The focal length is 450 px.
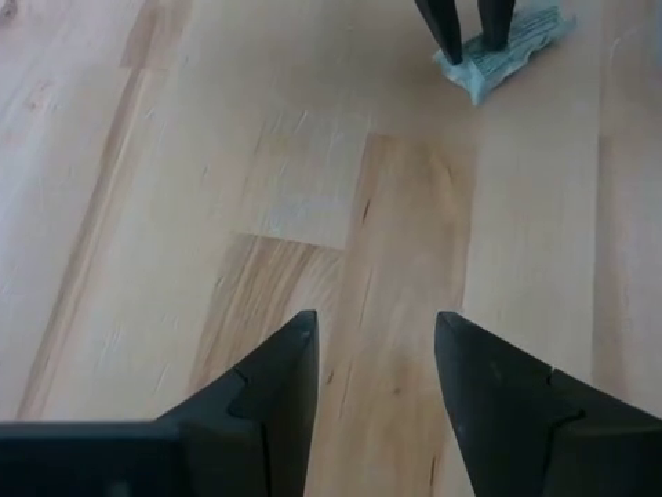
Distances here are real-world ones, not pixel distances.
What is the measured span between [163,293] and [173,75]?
0.304ft

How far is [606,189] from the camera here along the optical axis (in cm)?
16.1

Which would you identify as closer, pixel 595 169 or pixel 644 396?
pixel 644 396

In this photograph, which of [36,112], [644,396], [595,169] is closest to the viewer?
[644,396]

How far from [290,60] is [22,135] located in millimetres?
114

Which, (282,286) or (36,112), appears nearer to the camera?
(282,286)

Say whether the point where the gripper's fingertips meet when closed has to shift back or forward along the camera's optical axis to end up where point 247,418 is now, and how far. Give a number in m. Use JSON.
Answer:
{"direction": "back", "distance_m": 0.050}

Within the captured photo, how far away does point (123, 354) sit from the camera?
0.510ft

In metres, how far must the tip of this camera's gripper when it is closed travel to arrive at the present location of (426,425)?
0.053

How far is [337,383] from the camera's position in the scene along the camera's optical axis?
14.8 centimetres

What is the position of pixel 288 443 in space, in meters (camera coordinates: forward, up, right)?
(0.072, -0.032, -0.007)

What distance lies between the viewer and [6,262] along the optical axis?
6.61 inches

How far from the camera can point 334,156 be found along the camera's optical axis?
0.563 ft

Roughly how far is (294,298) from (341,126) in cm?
7.0

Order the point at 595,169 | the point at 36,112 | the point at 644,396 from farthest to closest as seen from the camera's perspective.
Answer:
the point at 36,112 → the point at 595,169 → the point at 644,396

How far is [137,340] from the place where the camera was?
156 millimetres

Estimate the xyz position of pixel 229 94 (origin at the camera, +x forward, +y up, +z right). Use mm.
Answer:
(183, 63, -41)

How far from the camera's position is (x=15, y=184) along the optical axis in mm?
177

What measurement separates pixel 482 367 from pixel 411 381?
73 mm

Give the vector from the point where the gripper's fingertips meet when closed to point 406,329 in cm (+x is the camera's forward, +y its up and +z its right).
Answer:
(4.2, -0.7, 1.4)

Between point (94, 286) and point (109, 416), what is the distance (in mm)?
46

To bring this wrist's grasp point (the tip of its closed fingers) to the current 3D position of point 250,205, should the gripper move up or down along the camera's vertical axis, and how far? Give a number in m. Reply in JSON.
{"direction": "up", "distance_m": 0.036}

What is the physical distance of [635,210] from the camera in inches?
6.22

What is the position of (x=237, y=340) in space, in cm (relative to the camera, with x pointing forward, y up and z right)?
(15.4, -3.2, -3.2)

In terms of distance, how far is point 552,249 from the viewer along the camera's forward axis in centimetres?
15.6

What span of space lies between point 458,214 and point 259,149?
8.0cm
